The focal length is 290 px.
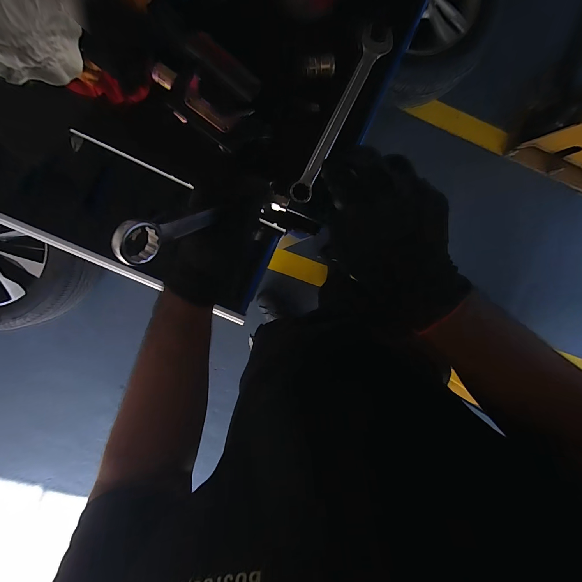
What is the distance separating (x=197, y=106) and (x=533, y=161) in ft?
5.60

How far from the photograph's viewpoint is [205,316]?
0.31m

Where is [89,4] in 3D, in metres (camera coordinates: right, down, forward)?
(-0.203, -0.288, 0.290)

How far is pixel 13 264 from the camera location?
1.06 metres

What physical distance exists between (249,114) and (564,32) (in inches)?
70.88

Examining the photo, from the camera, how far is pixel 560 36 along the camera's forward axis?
1.25 meters

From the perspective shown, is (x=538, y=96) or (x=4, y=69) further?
(x=538, y=96)

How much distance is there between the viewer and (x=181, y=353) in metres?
0.30

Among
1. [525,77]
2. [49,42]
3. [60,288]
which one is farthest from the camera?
[525,77]

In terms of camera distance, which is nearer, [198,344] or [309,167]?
[198,344]

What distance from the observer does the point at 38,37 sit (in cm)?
30.4

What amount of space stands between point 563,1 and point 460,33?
1.742 ft

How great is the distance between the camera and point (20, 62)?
313 mm

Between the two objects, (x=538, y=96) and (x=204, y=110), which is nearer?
(x=204, y=110)

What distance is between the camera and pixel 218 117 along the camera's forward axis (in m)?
0.32

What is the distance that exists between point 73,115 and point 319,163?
1.021 ft

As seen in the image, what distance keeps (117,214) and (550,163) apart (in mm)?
1824

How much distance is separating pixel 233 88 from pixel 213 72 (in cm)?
2.7

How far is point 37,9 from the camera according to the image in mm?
298

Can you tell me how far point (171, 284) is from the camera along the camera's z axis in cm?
28.5

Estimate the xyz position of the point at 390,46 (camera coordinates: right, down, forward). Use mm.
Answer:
(119, -290, 343)

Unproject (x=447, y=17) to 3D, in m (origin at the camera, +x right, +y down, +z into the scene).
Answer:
(0.588, -1.032, 1.088)

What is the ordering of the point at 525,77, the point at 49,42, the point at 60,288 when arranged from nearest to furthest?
the point at 49,42 → the point at 60,288 → the point at 525,77
